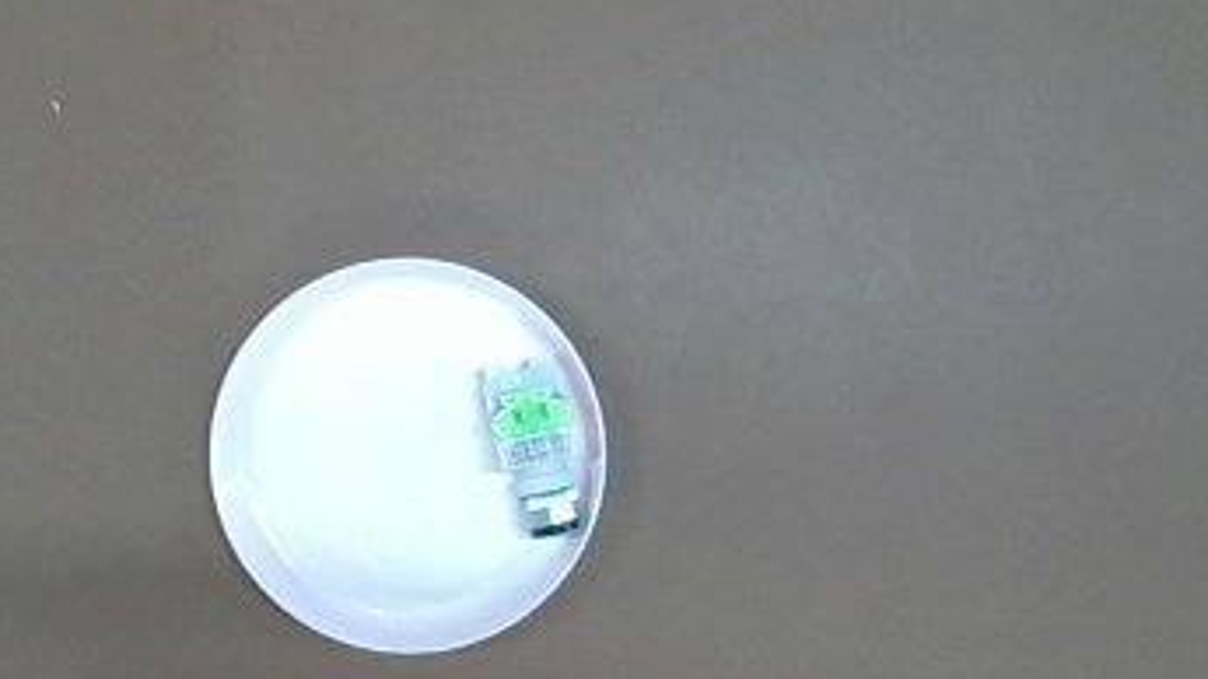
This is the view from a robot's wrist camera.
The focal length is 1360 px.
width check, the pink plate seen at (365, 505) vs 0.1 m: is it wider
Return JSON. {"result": true}
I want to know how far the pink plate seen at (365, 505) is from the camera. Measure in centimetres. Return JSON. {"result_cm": 64.4}
